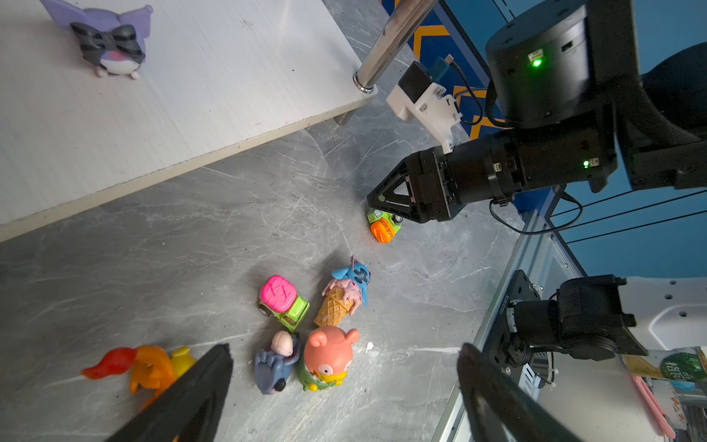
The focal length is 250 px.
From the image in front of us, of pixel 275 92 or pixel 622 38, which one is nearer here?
pixel 622 38

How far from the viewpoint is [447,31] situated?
562 mm

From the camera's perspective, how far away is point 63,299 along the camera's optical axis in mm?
176

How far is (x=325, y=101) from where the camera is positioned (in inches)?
10.77

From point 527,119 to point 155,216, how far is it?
31.1 centimetres

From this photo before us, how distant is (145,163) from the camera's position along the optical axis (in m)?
0.170

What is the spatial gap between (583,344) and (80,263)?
0.521m

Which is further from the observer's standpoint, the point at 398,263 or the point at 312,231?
the point at 398,263

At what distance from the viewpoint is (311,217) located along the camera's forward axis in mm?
295

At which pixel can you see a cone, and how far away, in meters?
(344,295), 0.246 meters

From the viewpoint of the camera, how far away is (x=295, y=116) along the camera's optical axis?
0.247 meters

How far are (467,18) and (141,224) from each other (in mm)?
671

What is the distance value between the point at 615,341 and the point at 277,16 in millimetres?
528

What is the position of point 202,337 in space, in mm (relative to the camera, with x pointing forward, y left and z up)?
(208, 119, -95)

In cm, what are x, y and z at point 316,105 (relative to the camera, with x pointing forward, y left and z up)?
(26.5, 3.1, 11.1)

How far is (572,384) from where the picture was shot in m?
0.446

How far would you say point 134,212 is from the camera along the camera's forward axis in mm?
212

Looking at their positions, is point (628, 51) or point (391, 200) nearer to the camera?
point (628, 51)
